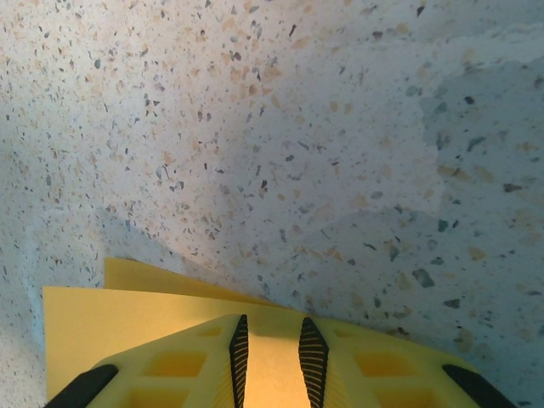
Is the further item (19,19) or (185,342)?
(19,19)

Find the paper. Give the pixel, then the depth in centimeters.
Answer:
(101, 322), 14.5 centimeters

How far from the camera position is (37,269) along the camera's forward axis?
0.557 ft

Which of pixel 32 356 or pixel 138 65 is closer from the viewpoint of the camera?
pixel 138 65

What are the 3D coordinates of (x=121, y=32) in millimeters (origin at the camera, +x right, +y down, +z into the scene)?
(-48, -56, 105)

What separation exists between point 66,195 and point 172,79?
8.0cm

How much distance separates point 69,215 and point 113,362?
0.334 ft

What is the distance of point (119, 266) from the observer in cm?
13.2

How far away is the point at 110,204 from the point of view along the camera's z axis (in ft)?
0.416

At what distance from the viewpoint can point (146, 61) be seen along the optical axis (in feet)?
0.336

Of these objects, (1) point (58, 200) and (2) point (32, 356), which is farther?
(2) point (32, 356)

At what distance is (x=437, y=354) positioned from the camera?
0.065 metres

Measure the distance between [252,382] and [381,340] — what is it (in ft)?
0.173

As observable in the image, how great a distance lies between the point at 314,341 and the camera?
0.258 feet

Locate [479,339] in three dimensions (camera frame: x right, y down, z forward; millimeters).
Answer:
(44, 28, 70)

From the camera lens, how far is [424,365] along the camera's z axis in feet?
0.203

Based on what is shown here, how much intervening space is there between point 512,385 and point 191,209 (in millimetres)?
92

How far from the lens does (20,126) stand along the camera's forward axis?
0.150 m
